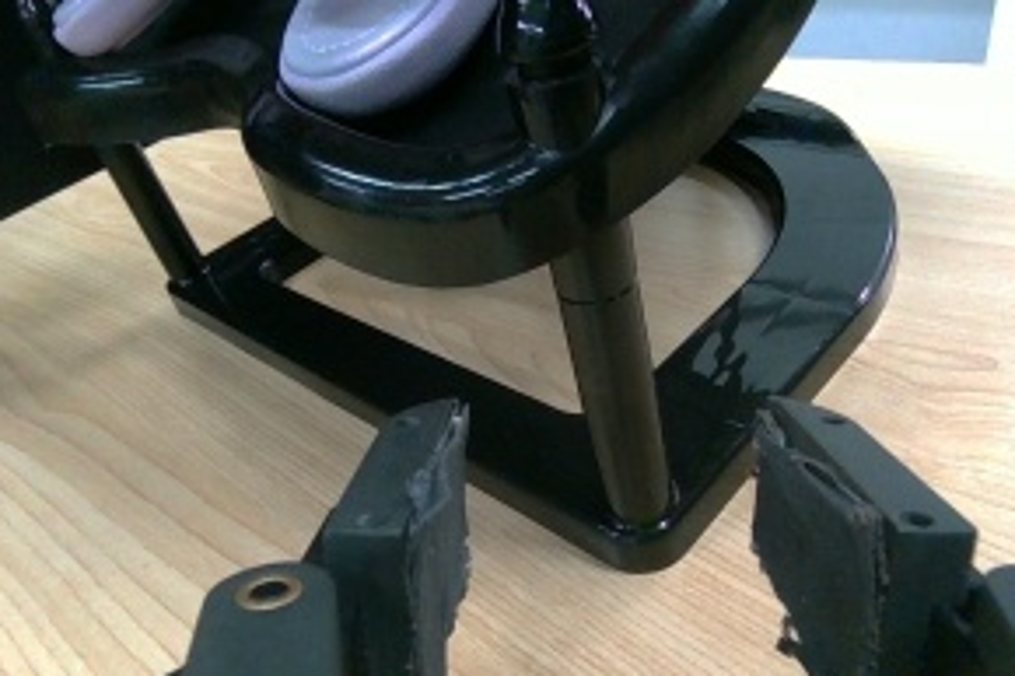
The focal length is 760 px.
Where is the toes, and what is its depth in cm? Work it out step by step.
Position in the image: (369, 40)
Opposite edges: (281, 57), (463, 57)
Span in the image = 463 − 281 = 182 px
Physical span ≈ 3.9 cm
Distance from the camera = focal length × physical span ÷ span in the image = 760 × 3.9 ÷ 182 = 16.3 cm
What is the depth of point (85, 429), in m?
0.28
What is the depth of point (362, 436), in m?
0.25
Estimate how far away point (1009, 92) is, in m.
0.33
